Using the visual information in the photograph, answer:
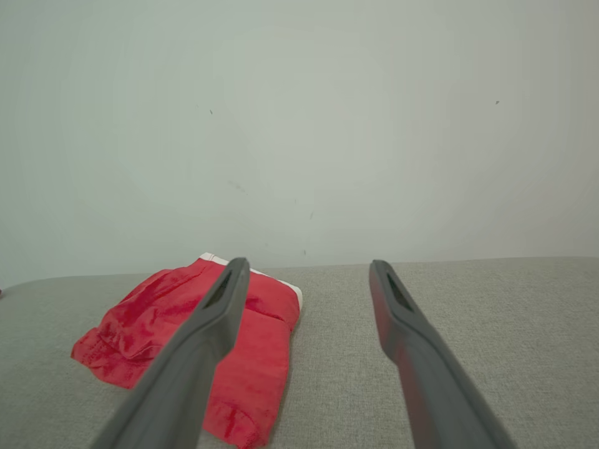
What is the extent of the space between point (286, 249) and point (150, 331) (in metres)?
0.499

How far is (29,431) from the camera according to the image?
0.766ft

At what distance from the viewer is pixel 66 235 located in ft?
2.708

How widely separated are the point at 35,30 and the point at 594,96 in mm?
1117

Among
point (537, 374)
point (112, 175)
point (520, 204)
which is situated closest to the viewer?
point (537, 374)

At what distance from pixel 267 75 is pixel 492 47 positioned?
0.415 metres

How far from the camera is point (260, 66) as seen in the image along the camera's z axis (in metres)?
0.596

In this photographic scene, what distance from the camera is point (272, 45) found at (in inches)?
22.82

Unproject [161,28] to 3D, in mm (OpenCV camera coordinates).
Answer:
(-271, -383, 598)

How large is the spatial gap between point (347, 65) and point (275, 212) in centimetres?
33.5

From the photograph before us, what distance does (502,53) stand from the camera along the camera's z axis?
51.9 centimetres

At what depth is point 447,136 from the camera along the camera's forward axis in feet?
1.918

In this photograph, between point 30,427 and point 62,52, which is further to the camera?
point 62,52

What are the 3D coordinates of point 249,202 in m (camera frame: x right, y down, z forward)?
(-0.114, -0.048, 0.704)

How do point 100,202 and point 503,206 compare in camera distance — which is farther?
point 100,202

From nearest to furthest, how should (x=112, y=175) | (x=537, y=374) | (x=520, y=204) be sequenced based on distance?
(x=537, y=374), (x=520, y=204), (x=112, y=175)

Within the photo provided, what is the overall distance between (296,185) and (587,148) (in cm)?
57.8

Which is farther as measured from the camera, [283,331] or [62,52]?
[62,52]

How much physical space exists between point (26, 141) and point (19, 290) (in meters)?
0.424

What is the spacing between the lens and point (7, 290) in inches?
20.89

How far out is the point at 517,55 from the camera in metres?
0.516

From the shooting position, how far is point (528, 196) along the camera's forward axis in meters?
0.599

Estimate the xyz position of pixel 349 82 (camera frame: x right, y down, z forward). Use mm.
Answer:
(95, -271, 580)
